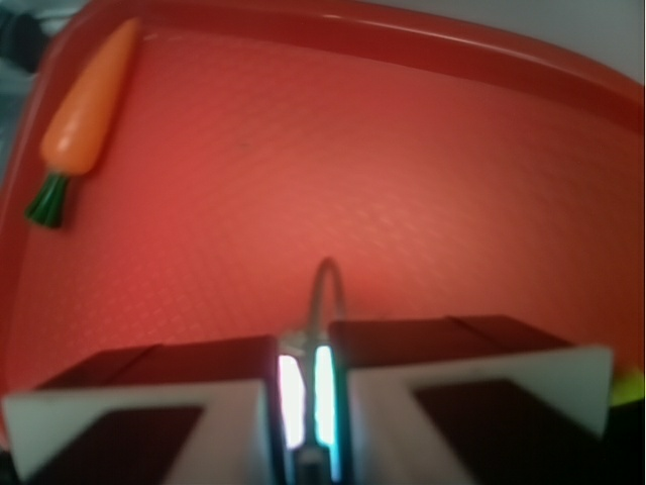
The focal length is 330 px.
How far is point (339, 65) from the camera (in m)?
0.16
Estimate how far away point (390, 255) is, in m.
0.15
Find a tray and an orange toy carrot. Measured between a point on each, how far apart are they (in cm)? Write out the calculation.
Tray: at (353, 172), depth ≈ 15.9 cm
Orange toy carrot: at (86, 111), depth ≈ 16.8 cm
Gap across the image ≈ 14.4 cm
Depth gap = 16.8 − 15.9 = 0.9 cm
Distance = √(gap across the image² + depth gap²) = √(14.4² + 0.9²) = 14.4 cm
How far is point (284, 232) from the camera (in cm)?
16.4
